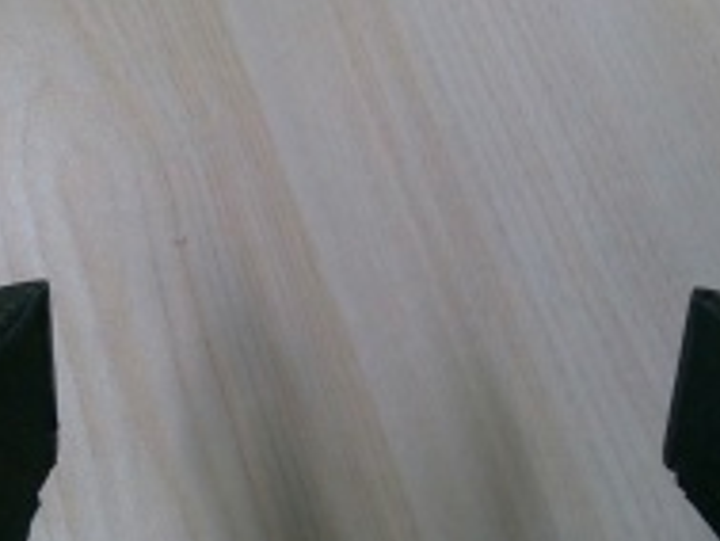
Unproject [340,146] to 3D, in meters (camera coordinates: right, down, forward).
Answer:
(-0.004, -0.023, 0.151)

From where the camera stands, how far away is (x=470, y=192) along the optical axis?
0.15 meters

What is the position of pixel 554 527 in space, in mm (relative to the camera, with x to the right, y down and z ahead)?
(31, 42, 139)

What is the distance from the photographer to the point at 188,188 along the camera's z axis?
0.488ft

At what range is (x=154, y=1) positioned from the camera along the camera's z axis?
0.16 metres

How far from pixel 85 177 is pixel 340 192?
0.05 m

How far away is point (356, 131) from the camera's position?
0.15 metres

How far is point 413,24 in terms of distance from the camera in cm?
15.7

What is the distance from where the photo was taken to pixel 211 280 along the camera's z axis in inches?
5.73

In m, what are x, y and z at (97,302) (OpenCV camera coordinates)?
(-0.047, 0.006, 0.144)

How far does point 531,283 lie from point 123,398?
0.07 meters

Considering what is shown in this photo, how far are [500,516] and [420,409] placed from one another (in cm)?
2.1

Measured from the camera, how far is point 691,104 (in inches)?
6.08

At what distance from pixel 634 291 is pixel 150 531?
0.09m

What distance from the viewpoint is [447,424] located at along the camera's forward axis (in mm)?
142

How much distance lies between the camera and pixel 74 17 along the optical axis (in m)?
0.15

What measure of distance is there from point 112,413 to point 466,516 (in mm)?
62
